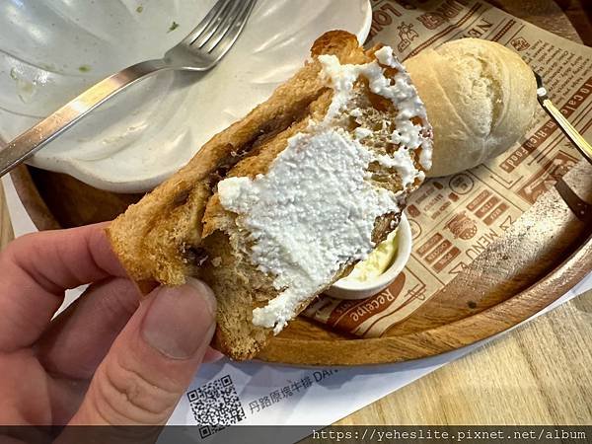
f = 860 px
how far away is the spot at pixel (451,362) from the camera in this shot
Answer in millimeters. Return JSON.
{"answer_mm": 361}
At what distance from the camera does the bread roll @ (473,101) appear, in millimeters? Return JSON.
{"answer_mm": 375}
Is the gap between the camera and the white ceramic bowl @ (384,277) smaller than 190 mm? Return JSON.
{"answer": false}
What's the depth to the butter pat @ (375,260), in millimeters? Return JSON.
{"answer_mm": 359}
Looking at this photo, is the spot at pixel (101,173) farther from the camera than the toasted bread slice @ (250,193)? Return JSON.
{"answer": true}
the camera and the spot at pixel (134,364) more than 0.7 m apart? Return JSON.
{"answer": false}
